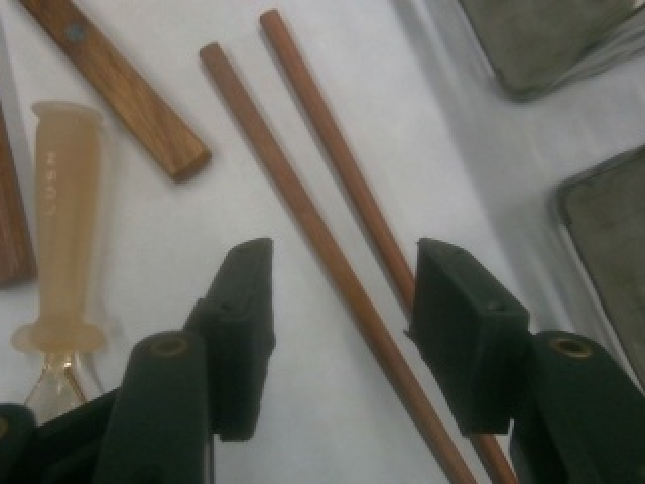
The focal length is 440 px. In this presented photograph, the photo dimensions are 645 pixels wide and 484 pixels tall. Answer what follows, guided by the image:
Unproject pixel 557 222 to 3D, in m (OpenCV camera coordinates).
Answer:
(0.083, -0.007, 0.158)

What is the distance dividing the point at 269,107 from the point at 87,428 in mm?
123

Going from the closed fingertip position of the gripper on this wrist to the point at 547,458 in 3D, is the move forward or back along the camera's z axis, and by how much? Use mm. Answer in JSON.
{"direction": "back", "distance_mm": 54}

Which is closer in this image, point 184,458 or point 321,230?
point 184,458

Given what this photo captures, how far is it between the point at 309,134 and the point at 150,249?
0.07 m

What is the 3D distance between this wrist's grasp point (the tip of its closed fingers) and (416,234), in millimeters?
52

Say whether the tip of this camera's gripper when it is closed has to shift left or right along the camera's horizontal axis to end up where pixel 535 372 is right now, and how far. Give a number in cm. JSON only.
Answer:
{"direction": "right", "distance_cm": 2.7}

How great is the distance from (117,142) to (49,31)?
4.2cm

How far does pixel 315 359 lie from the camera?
148 mm

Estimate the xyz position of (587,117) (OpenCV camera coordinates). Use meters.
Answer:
(0.097, -0.046, 0.164)

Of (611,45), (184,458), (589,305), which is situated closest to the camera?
(184,458)

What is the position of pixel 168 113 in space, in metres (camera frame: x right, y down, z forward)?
(-0.051, -0.043, 0.144)

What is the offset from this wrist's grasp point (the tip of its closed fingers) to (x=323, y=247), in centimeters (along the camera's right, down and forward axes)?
(-0.4, -0.5, 3.8)

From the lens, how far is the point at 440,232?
6.14 inches

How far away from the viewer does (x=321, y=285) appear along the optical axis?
151 millimetres

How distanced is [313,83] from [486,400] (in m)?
0.12

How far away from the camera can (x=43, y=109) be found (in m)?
0.14

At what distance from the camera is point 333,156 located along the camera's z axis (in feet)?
0.51

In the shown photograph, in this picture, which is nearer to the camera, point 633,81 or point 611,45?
point 611,45

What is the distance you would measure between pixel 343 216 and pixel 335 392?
60mm

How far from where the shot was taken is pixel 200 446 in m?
0.05

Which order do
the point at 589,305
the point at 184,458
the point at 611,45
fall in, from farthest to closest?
the point at 589,305
the point at 611,45
the point at 184,458

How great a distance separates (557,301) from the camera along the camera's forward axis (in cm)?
15.5

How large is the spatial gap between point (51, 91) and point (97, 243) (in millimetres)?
58

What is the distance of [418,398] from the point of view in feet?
0.48

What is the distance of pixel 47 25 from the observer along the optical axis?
14.3 cm

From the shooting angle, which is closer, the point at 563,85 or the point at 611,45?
the point at 611,45
